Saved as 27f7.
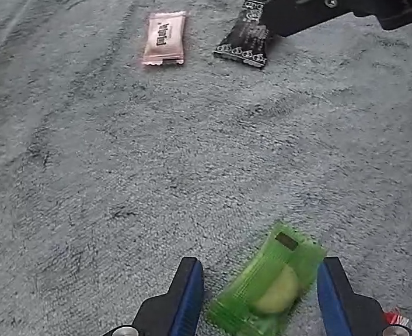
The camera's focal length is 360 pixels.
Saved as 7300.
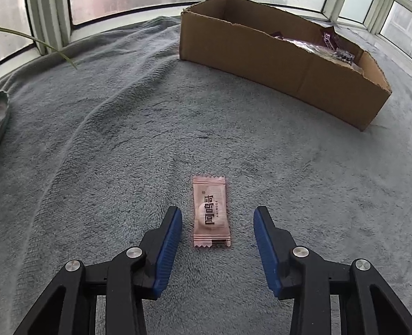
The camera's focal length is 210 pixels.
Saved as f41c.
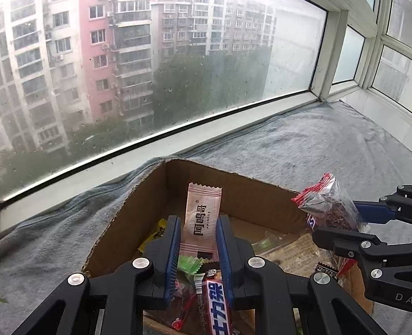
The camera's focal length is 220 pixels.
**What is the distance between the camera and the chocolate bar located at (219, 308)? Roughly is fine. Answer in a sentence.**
It's about 150 millimeters away.

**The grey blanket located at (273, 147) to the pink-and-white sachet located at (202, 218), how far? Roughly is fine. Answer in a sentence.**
I get 299 millimeters.

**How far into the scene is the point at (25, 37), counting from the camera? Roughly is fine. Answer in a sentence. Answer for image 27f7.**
It's roughly 205 millimeters from the lens.

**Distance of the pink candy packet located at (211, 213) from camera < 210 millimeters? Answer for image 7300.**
yes

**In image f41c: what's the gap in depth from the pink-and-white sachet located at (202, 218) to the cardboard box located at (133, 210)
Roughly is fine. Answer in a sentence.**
It's 80 millimeters farther away.

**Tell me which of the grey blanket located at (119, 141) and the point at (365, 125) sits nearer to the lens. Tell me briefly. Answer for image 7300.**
Looks like the grey blanket located at (119, 141).

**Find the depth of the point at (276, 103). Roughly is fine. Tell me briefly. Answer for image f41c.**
Around 502 millimeters.

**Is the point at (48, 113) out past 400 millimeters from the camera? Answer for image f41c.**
no

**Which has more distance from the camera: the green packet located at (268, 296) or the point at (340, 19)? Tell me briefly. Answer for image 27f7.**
The point at (340, 19), by depth.

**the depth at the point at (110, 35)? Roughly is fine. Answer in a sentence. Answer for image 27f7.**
It's roughly 197 millimeters from the lens.

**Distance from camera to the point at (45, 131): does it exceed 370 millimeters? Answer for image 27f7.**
no

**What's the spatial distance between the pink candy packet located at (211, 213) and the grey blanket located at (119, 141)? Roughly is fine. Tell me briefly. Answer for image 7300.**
~89 millimeters

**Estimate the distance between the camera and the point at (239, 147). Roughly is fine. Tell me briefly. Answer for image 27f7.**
Somewhere near 153 millimeters.

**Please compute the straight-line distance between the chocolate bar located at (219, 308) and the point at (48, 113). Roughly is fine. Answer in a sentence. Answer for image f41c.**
That's roughly 278 millimeters.

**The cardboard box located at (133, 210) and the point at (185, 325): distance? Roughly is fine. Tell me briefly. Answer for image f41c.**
approx 123 millimeters

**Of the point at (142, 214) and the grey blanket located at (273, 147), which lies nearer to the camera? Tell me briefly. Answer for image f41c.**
Closer: the point at (142, 214)

